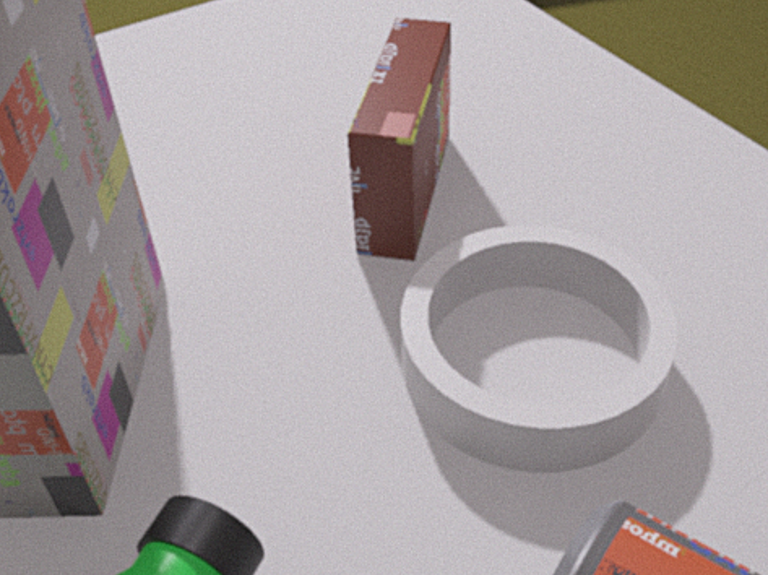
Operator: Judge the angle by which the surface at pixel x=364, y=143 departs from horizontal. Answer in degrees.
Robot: roughly 88 deg
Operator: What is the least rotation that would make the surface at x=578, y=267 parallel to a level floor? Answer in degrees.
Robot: roughly 90 deg
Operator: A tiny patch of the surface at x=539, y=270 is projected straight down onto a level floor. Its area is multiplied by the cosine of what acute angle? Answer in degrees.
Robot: roughly 90 deg
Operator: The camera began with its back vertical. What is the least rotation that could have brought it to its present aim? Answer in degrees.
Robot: roughly 45 deg
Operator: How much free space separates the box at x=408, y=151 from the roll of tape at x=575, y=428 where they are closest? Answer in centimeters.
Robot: roughly 2.0 cm
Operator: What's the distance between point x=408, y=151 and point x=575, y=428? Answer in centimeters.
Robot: roughly 11.6 cm
